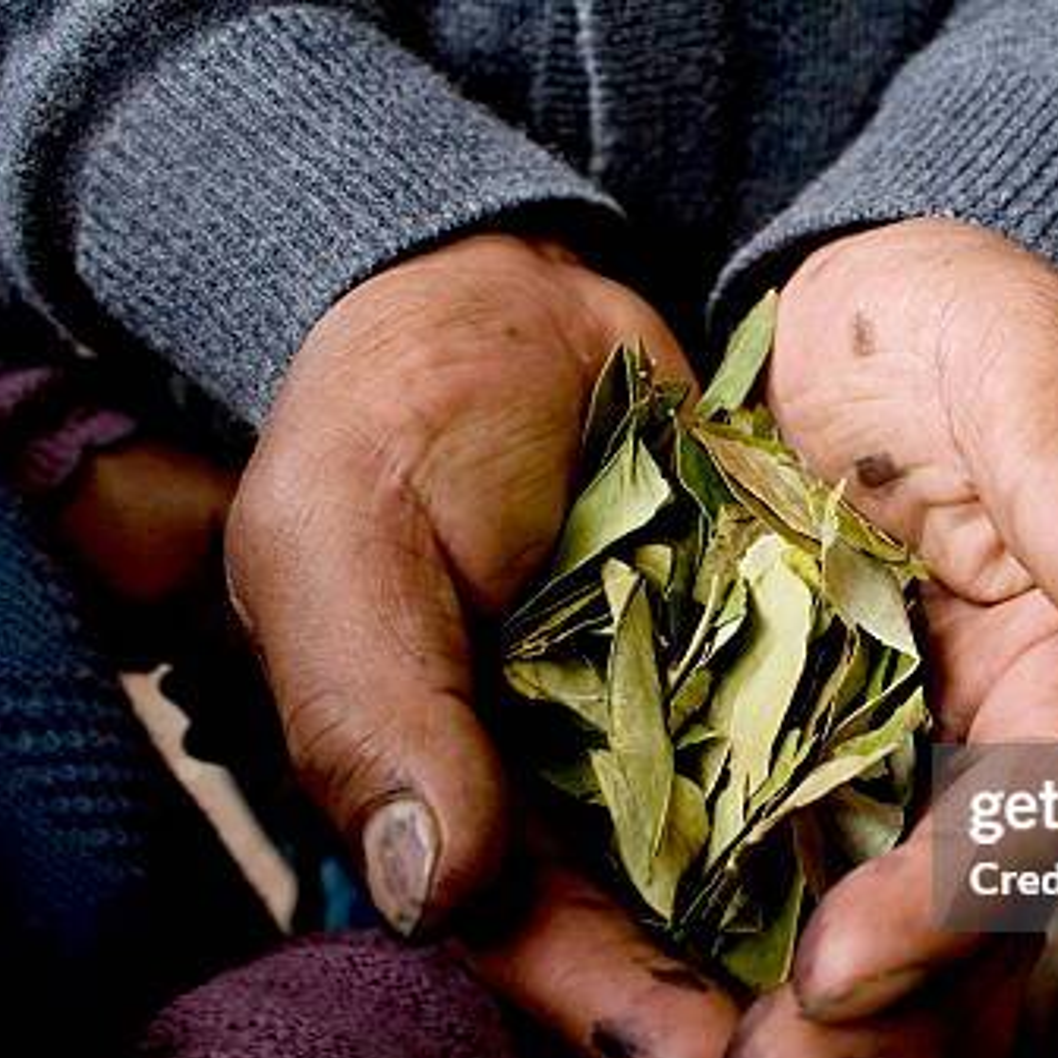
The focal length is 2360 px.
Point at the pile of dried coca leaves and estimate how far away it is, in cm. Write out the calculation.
Pixel: (716, 662)
Edge pixels: (634, 347), (760, 984)
Size in the image = √((760 − 634)² + (984 − 347)²) = 649 px
Real size ≈ 11.0 cm
Distance from the camera = focal length × real size / size in the image = 2360 × 11.0 / 649 = 40.0 cm
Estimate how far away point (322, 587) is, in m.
0.373
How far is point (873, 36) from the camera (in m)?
0.501
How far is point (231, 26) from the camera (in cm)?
43.9
